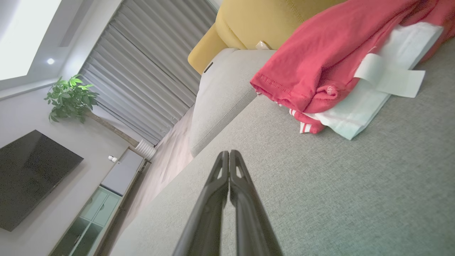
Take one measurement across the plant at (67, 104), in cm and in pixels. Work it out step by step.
Physical size ~ 81.0 cm
Edges: (52, 121), (86, 84)
Size in the image = sqrt((86 - 52)**2 + (121 - 84)**2) = 50 px
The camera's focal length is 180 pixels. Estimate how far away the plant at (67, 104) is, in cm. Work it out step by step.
Depth = focal length * physical size / size in the image = 180 * 81.0 / 50 = 291.6 cm
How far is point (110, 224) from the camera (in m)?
2.005
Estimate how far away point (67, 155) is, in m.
2.415
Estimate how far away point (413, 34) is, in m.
0.150
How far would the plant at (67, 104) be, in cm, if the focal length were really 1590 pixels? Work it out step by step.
Depth = focal length * physical size / size in the image = 1590 * 81.0 / 50 = 2575.8 cm
